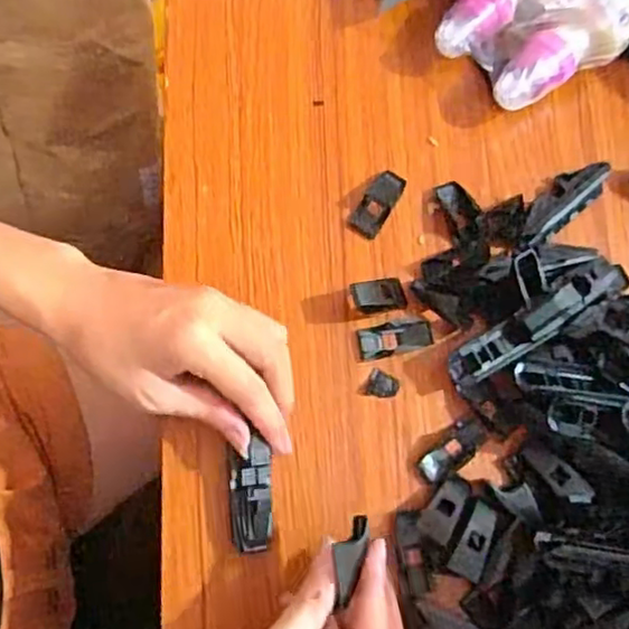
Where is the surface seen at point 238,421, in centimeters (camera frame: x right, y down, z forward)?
(-3.6, 5.1, 33.5)

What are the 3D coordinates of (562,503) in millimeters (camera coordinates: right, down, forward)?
(128, 97, 355)

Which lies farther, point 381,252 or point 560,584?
point 381,252

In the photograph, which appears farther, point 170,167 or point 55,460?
point 55,460

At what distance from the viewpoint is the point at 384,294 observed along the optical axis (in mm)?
378

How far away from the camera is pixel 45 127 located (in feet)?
2.428

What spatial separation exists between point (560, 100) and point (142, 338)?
1.016ft

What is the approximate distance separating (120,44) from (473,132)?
1.420 feet

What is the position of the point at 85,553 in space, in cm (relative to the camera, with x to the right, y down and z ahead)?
(-19.3, 20.1, 59.4)

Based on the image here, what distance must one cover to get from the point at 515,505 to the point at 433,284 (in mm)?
126

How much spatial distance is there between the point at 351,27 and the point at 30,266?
0.807 feet

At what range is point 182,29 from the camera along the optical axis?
0.431 m

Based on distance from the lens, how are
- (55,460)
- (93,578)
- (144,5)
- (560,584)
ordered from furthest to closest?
(144,5), (93,578), (55,460), (560,584)

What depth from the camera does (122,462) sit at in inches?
23.89

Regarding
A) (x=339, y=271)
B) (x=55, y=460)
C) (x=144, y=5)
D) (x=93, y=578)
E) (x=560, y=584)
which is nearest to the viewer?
(x=560, y=584)

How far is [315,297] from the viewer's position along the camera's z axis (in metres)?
0.390

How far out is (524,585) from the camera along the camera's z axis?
1.118 feet

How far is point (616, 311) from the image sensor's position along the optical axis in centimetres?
36.6

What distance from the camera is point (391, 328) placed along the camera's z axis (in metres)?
0.385

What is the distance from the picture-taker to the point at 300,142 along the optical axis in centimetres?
41.6

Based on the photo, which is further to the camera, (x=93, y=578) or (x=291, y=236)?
(x=93, y=578)

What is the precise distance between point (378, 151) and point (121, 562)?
1.335ft

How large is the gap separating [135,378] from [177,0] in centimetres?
24.9
